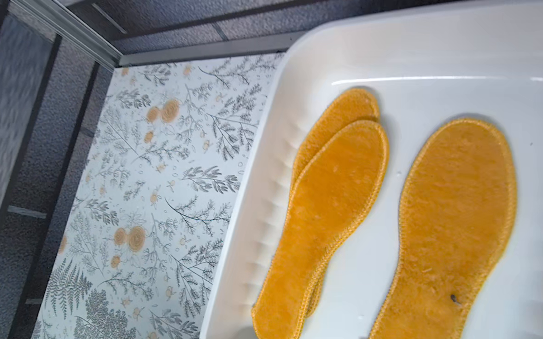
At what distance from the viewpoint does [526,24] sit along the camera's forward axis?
11.00 inches

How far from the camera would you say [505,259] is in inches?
10.85

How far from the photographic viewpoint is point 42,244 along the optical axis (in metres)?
0.55

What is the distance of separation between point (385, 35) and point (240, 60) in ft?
0.67

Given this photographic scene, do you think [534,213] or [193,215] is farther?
[193,215]

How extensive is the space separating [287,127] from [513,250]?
217 mm

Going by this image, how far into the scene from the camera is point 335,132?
36.1cm

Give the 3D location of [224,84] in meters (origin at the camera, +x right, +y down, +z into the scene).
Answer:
(-0.071, -0.114, 0.461)

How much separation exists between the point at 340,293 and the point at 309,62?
225 mm

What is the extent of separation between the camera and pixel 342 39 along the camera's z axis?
1.107 feet

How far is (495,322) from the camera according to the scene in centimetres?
26.4

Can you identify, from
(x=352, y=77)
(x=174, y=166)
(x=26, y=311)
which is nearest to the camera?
(x=352, y=77)

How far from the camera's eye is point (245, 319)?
13.00 inches

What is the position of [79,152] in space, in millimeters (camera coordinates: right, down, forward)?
(-408, -36, 603)

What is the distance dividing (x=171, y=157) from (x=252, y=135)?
0.460 feet

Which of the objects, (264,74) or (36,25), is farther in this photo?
(36,25)

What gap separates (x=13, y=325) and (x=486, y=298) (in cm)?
74.2

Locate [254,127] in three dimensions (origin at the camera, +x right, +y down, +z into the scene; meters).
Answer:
(-0.025, -0.049, 0.415)

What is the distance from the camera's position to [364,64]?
359 millimetres

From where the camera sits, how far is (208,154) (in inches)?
17.10

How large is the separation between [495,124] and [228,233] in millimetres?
249

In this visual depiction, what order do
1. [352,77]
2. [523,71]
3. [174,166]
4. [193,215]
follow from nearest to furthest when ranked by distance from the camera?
[523,71] < [352,77] < [193,215] < [174,166]

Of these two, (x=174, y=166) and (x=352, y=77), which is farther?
(x=174, y=166)
